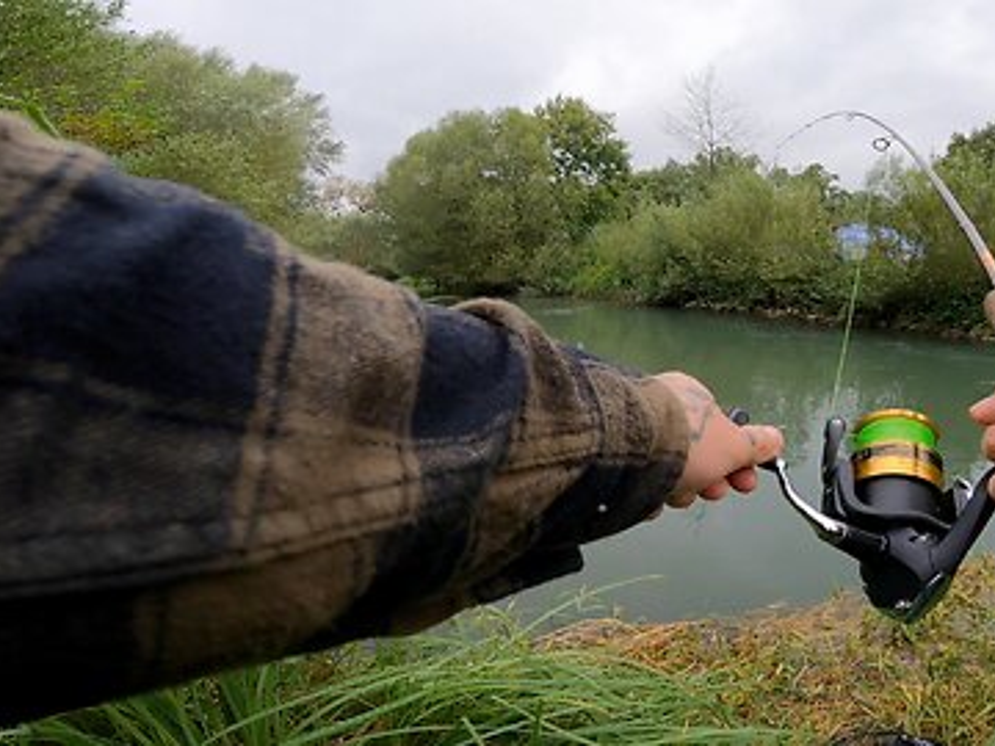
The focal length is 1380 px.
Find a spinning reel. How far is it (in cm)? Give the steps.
Location: (894, 509)
Endpoints: (841, 418), (943, 592)
Size in the image = √((943 − 841)² + (592 − 418)²) = 202 px
Actual size ≈ 10.3 cm
Depth = focal length × actual size ÷ size in the image = 1380 × 10.3 ÷ 202 = 70.4 cm
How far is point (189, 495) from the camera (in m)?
0.624
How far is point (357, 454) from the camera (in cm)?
63.4
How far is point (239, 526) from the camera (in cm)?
62.6
